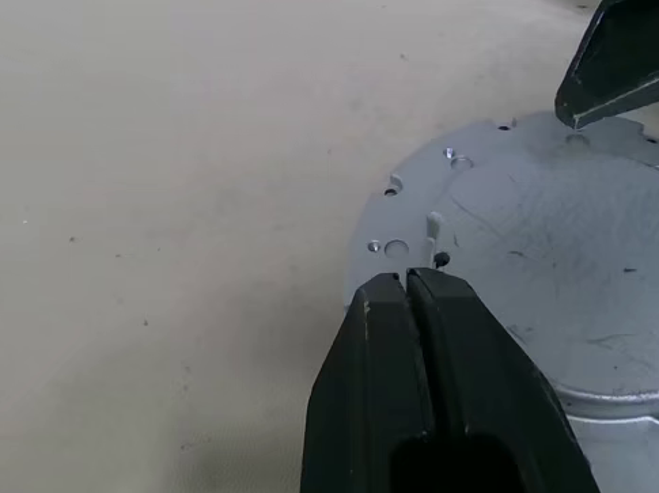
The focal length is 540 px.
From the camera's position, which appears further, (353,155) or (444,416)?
(353,155)

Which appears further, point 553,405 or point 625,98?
point 625,98

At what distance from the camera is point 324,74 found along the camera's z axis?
0.552 ft

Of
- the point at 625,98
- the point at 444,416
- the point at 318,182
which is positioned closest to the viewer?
the point at 444,416

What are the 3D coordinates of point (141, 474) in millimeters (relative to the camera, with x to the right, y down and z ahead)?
(-36, 43, 105)

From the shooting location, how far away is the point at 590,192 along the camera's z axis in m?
0.115

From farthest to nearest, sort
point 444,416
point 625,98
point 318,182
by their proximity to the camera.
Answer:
1. point 318,182
2. point 625,98
3. point 444,416

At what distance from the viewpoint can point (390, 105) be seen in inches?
6.32

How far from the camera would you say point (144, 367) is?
0.117 m

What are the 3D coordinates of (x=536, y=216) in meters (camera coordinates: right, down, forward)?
(0.044, -0.006, 0.115)

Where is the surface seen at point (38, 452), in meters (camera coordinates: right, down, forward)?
(-0.056, 0.040, 0.107)

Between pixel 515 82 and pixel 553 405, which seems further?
pixel 515 82

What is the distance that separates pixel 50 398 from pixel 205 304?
0.036 m

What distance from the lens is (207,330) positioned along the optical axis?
12.2 centimetres

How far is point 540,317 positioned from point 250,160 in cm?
8.6

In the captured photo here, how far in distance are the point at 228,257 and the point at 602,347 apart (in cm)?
8.4

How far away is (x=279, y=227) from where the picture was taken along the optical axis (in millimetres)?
138

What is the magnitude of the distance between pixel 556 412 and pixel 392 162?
0.095 m

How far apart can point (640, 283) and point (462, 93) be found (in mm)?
83

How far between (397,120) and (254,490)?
0.105m

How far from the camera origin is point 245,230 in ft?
0.454

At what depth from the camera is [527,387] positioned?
6.7 cm

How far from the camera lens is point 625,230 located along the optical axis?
0.109 metres
